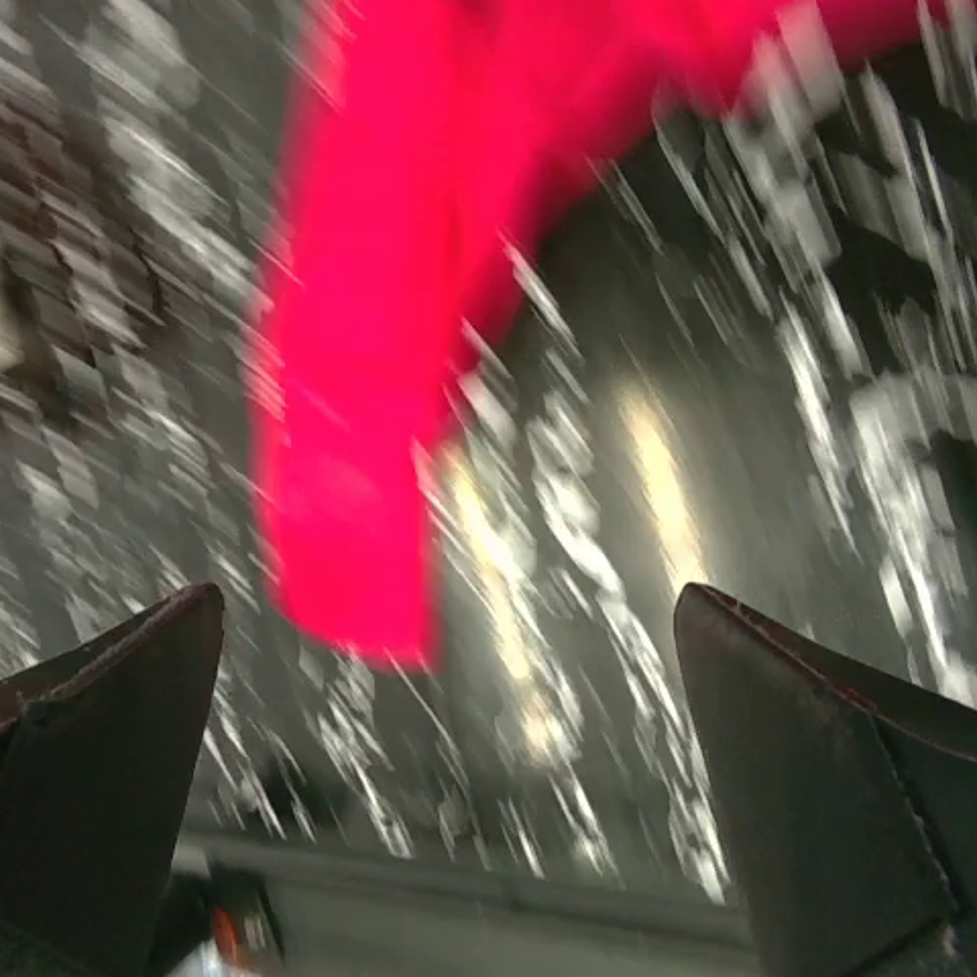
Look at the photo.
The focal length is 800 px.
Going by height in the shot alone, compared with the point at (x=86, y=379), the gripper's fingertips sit lower.
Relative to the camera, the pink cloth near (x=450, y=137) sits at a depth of 33.4 centimeters.
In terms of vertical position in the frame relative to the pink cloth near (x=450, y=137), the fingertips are further down.
